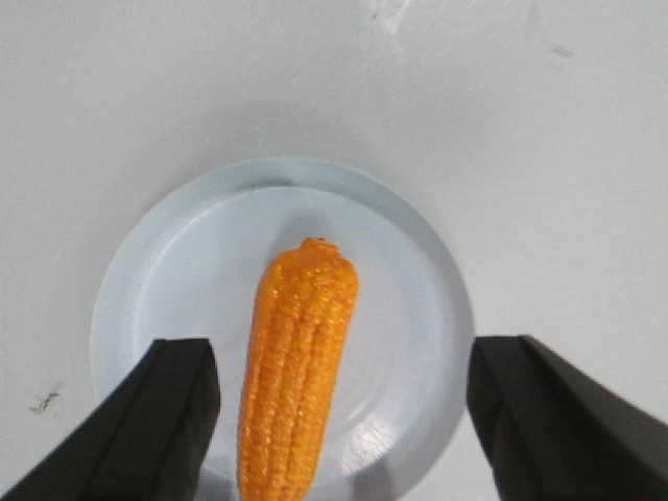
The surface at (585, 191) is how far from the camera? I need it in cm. 26 cm
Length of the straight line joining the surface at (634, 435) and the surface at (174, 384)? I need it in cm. 7 cm
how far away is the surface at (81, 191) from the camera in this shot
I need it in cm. 26 cm
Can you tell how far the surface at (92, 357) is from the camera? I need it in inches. 10 in
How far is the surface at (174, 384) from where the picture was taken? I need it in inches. 4 in
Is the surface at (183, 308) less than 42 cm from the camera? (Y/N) Y
